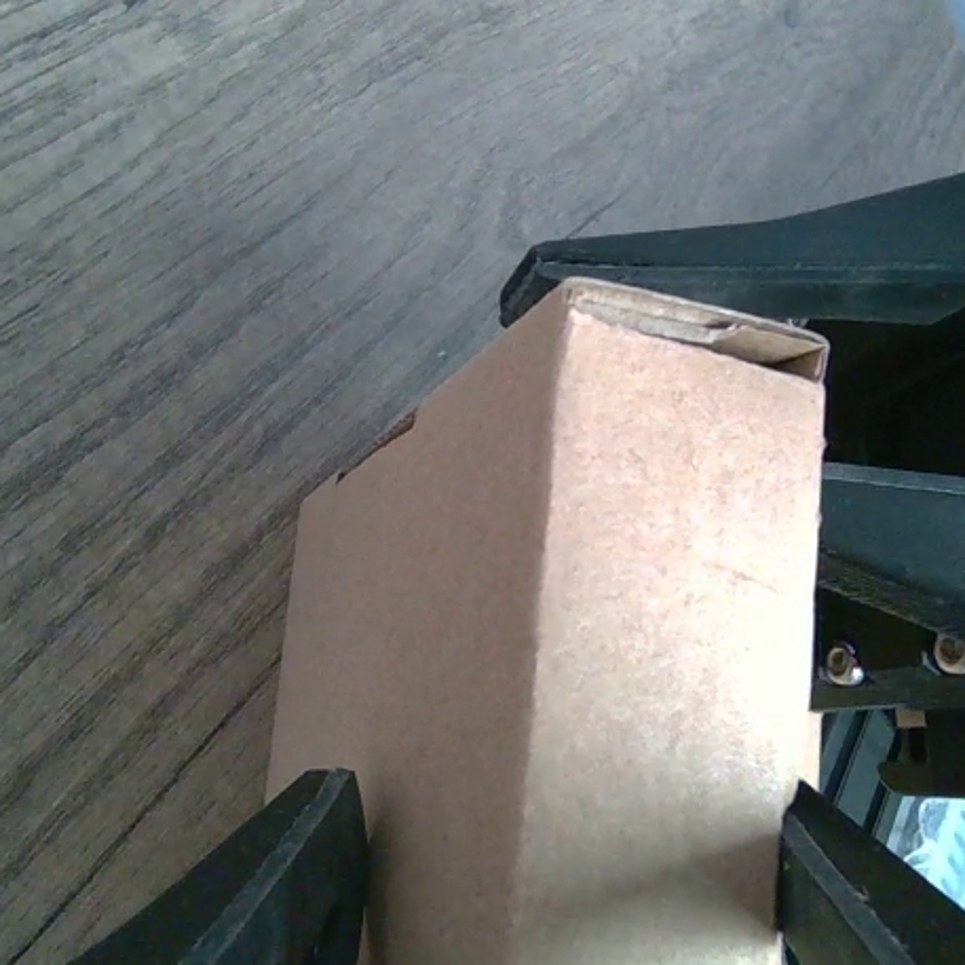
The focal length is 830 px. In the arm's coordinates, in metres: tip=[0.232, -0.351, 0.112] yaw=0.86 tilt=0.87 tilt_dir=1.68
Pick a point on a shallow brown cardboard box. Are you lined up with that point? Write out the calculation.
Shallow brown cardboard box: at (547, 642)
Spot straight below the gripper: (545, 815)
Gap right in the picture ≈ -0.017 m
Gap up in the picture ≈ 0.020 m
Picture right, in the arm's axes = (cos(yaw), sin(yaw)) = (cos(0.86), sin(0.86)) = (0.652, 0.758)
Picture up, in the arm's axes = (-sin(yaw), cos(yaw)) = (-0.758, 0.652)
Move = gap right * picture right + gap up * picture up = -0.017 * (0.652, 0.758) + 0.020 * (-0.758, 0.652) = (-0.026, 0.000) m
Goal = tip + move = (0.232, -0.351) + (-0.026, 0.000) = (0.206, -0.351) m
Length of the move = sqrt((-0.026)^2 + 0.000^2) = 0.026 m
Lined up (within 0.02 m)? 0.026 >= 0.02, so no
